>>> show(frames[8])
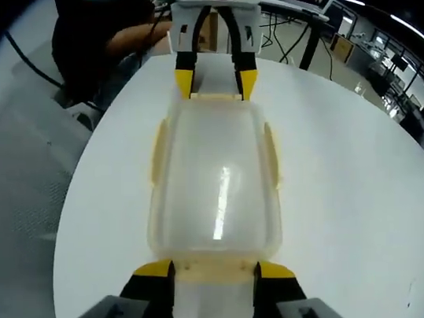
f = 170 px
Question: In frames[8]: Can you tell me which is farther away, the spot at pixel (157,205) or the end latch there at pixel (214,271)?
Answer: The spot at pixel (157,205)

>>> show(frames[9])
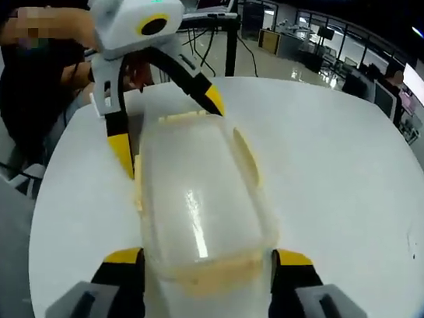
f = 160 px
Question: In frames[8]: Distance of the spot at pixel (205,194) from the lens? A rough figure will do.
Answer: About 14 cm

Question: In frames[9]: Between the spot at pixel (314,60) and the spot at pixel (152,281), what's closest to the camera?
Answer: The spot at pixel (152,281)

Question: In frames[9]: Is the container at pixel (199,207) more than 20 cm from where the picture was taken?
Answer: No

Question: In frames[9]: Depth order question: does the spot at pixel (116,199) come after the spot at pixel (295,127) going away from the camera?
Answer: No

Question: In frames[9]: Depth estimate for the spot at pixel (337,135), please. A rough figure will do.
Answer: About 23 cm

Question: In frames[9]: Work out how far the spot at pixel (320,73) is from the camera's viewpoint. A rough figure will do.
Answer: About 313 cm

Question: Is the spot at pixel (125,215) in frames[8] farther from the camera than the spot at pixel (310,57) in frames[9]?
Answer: No

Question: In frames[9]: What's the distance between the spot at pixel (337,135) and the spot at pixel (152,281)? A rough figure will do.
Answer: About 34 cm

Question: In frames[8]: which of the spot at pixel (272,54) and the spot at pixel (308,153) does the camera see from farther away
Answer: The spot at pixel (272,54)

